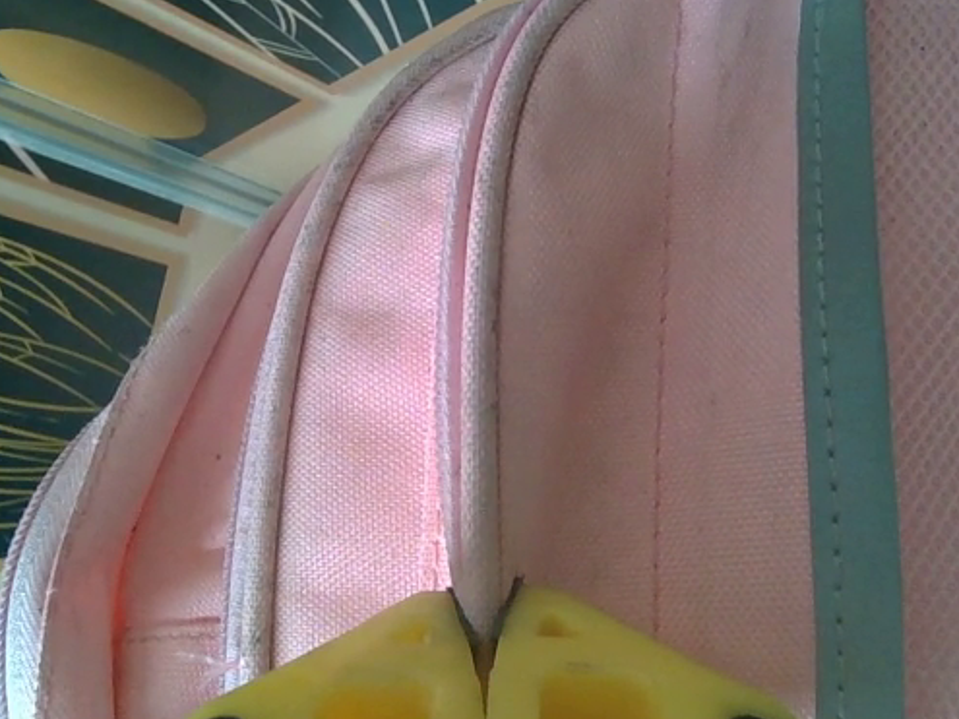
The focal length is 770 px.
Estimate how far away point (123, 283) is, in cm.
76.1
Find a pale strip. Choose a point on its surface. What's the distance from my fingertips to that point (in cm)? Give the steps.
Where the fingertips would meet: pixel (483, 635), depth: about 9.3 cm
Pale strip: pixel (832, 268), depth: about 12.0 cm
Forward = object depth - fingertip depth = 12.0 - 9.3 = 2.7 cm
Right of the fingertips: about 5.6 cm
Down from the fingertips: about -4.8 cm
Distance = sqrt(forward^2 + right^2 + down^2) = sqrt(2.7^2 + 5.6^2 + (-4.8)^2) = 7.9 cm
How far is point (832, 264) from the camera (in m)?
0.12
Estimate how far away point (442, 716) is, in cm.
6.3
